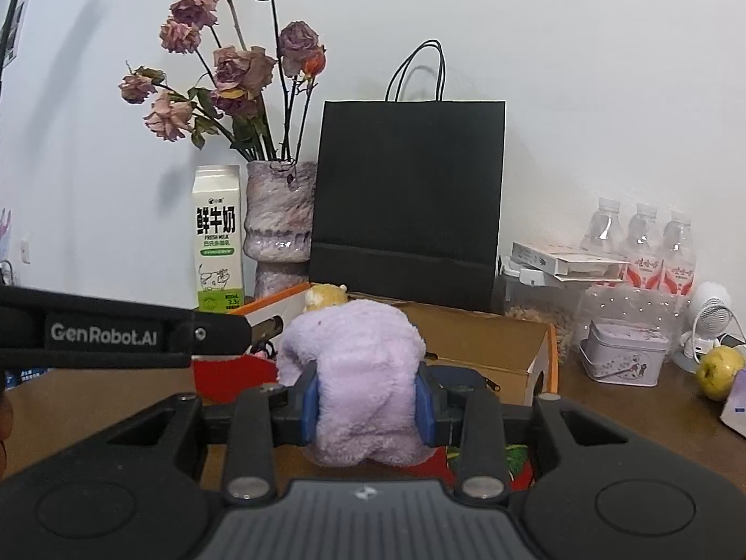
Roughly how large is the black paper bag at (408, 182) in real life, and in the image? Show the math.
Physical span ≈ 25.2 cm
Opposite edges: (400, 298), (415, 102)
Span in the image = √((415 − 400)² + (298 − 102)²) = 197 px
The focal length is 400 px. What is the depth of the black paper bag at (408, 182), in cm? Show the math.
Distance = focal length × physical span ÷ span in the image = 400 × 25.2 ÷ 197 = 51.2 cm
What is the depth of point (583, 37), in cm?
45.3
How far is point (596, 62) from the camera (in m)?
0.456
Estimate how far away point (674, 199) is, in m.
0.456
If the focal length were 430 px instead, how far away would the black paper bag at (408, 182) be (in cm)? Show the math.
Distance = focal length × physical span ÷ span in the image = 430 × 25.2 ÷ 197 = 55.0 cm
